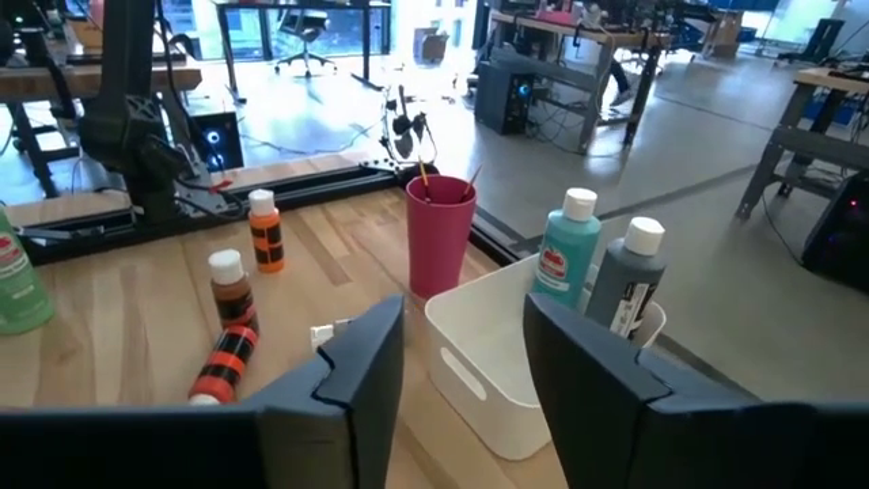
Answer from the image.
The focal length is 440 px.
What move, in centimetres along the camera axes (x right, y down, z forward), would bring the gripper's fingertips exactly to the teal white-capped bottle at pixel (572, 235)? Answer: [11.8, -2.2, 29.5]
